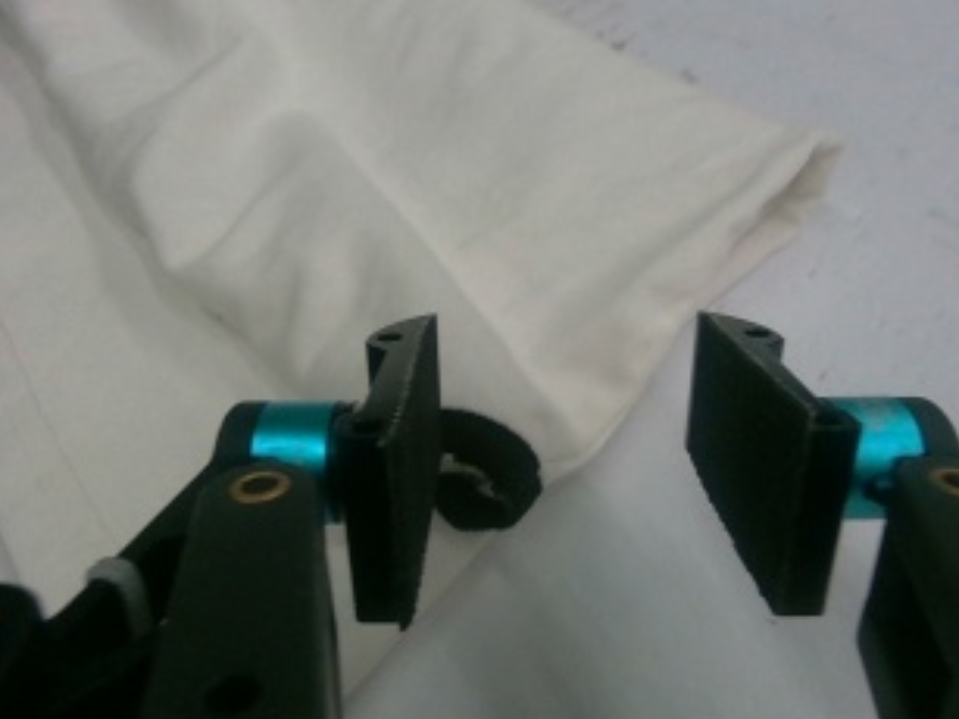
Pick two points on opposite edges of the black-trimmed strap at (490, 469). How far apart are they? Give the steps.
Real size ≈ 2.1 cm
Endpoints: (490, 420), (490, 529)
Size in the image = 529 - 420 = 109 px
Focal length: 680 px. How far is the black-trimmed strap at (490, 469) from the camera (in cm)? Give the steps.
Distance from the camera = focal length × real size / size in the image = 680 × 2.1 / 109 = 13.1 cm
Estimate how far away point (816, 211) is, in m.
0.187
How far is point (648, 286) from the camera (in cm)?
16.7
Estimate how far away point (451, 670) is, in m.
0.117
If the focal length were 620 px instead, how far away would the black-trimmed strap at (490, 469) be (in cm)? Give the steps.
Distance from the camera = focal length × real size / size in the image = 620 × 2.1 / 109 = 11.9 cm
